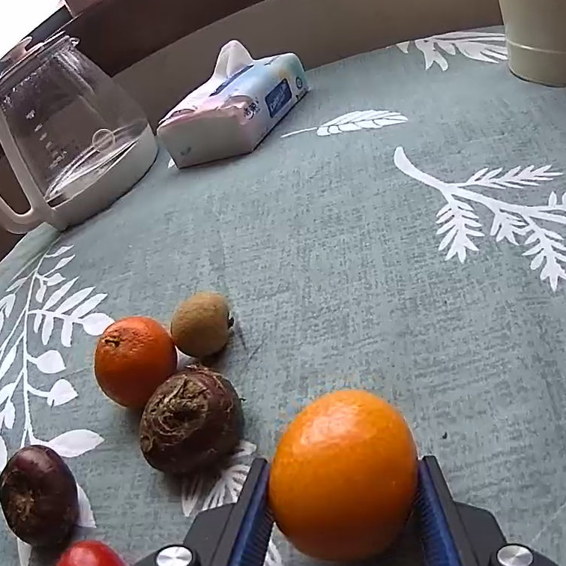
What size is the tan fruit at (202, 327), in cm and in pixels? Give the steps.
True size ≈ 2.8 cm
Edge pixels: (192, 295), (212, 356)
Size in pixels = √((212 − 192)² + (356 − 295)²) = 64 px
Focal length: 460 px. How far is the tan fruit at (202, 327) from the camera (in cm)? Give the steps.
Depth = focal length × true size / size in pixels = 460 × 2.8 / 64 = 20.1 cm
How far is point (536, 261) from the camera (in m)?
0.17
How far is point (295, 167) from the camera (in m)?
0.28
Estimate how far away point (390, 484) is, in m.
0.10
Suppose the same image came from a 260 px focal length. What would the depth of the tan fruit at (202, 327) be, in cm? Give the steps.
Depth = focal length × true size / size in pixels = 260 × 2.8 / 64 = 11.4 cm
